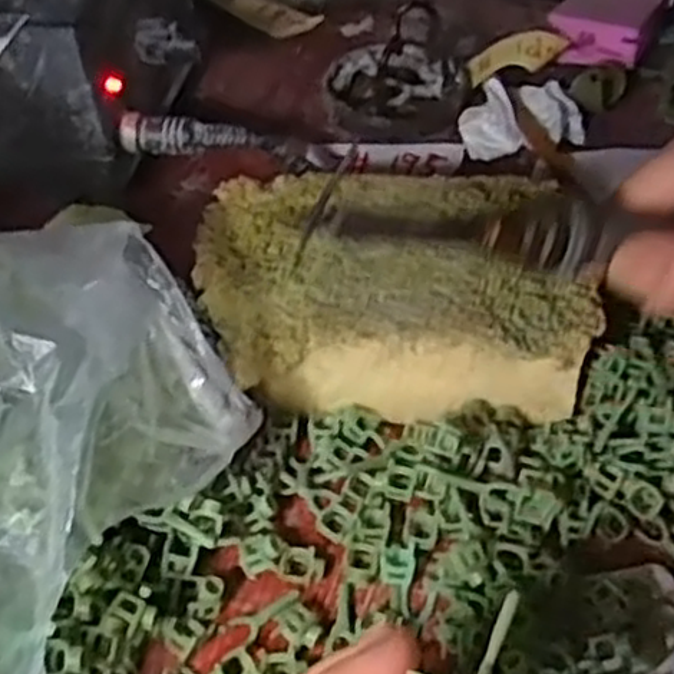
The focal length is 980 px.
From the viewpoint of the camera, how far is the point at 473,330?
0.33 metres

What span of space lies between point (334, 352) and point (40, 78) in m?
0.16

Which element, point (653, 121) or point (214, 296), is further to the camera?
point (653, 121)

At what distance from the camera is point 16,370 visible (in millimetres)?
267

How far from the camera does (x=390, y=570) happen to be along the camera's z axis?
0.31 metres

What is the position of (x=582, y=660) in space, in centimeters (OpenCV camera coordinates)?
(6.9, 9.1, 27.8)

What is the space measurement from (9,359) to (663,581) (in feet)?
0.68

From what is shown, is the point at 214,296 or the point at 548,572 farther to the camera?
the point at 214,296

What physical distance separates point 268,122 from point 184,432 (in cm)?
23.8

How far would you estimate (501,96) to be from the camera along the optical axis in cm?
45.2

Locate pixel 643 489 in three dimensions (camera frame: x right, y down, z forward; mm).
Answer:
(98, 49, 317)

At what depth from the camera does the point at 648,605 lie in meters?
0.30

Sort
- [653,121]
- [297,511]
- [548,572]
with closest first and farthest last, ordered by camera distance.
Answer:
[548,572]
[297,511]
[653,121]

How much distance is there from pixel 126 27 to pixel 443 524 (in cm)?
24.1

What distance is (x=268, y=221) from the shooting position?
37.1 centimetres

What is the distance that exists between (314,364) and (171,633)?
98 millimetres

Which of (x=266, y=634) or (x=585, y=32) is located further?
(x=585, y=32)

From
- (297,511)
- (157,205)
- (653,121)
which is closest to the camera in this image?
(297,511)

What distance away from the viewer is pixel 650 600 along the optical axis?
11.74 inches

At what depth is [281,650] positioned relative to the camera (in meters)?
0.29

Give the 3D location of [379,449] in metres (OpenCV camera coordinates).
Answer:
(0.015, 0.038, 0.338)

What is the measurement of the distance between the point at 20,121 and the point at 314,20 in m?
0.20

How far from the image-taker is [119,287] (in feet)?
0.94
